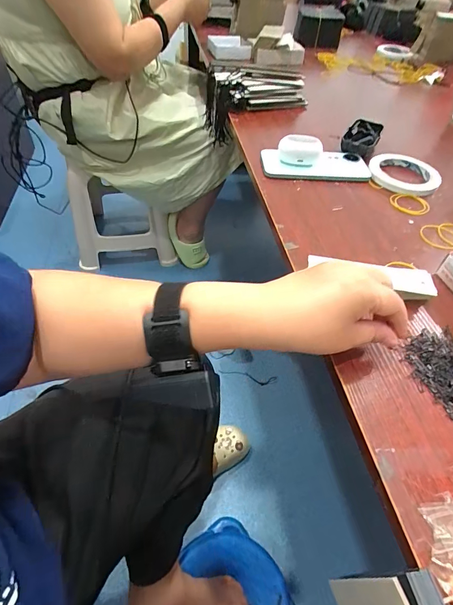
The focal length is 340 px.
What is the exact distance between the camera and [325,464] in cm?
86.1

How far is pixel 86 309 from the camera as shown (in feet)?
0.881

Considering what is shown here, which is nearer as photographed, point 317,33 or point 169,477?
point 169,477

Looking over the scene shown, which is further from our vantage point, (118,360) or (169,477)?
(169,477)

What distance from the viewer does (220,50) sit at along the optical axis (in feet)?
2.837

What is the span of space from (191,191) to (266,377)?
0.625 metres

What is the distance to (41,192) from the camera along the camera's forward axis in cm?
118.0

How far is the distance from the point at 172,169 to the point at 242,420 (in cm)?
77.6

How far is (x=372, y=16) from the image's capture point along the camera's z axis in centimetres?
122.1

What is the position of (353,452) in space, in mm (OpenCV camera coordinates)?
(308, 366, 849)

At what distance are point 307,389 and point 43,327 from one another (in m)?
0.872

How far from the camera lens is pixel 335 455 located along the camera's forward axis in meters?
0.864

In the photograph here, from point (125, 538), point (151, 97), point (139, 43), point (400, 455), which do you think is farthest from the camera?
point (151, 97)

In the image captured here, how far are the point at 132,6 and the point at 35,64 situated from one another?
0.285m

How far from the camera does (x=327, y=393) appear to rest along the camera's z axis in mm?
981

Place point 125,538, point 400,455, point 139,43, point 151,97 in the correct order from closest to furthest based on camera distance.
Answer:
point 400,455, point 125,538, point 139,43, point 151,97

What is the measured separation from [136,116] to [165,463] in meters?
0.878

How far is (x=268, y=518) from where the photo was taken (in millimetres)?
847

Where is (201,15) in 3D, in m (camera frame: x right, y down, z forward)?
(-0.067, -0.761, 0.883)

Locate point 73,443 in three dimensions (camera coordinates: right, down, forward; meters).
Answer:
(-0.159, 0.147, 0.360)

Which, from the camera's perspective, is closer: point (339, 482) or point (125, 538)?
point (125, 538)

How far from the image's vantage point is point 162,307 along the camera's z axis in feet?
0.874

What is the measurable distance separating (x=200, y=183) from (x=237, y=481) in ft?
2.735
